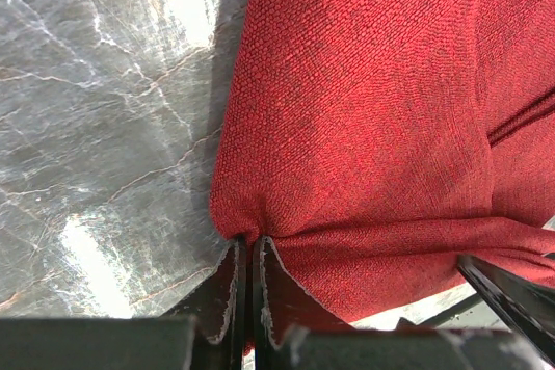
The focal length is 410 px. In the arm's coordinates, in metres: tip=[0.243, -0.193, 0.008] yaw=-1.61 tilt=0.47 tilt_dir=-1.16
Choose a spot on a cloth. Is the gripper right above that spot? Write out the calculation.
Cloth: pixel (402, 130)
Where the gripper would land: (248, 241)
Error right in the picture ≈ 0.059 m
Error up in the picture ≈ 0.034 m
Picture right, in the arm's axes = (cos(yaw), sin(yaw)) = (cos(-1.61), sin(-1.61)) = (-0.039, -0.999)
Picture up, in the arm's axes = (-sin(yaw), cos(yaw)) = (0.999, -0.039)
Move = error right * picture right + error up * picture up = 0.059 * (-0.039, -0.999) + 0.034 * (0.999, -0.039) = (0.032, -0.060) m
New position = tip + move = (0.243, -0.193) + (0.032, -0.060) = (0.275, -0.253) m
Distance to move = sqrt(0.032^2 + (-0.060)^2) = 0.068 m
Lined up (within 0.02 m)? 0.068 >= 0.02, so no
